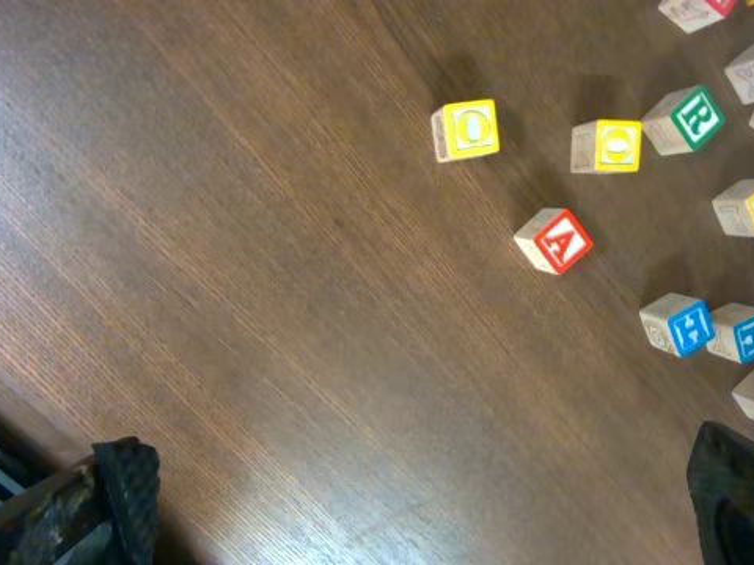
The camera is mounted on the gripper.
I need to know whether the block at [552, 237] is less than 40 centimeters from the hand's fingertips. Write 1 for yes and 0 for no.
1
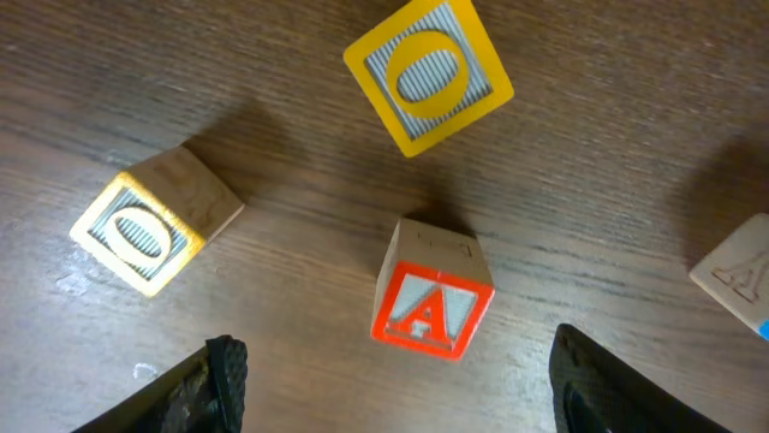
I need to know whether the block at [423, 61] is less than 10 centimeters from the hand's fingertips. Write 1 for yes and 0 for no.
1
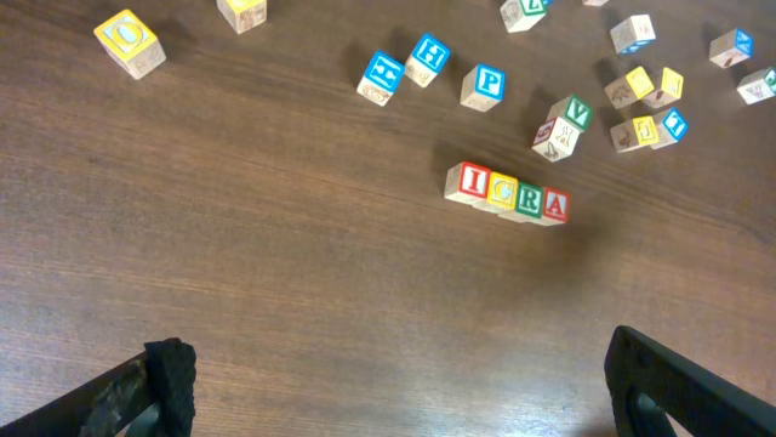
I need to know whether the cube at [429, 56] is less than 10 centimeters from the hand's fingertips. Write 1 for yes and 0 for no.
0
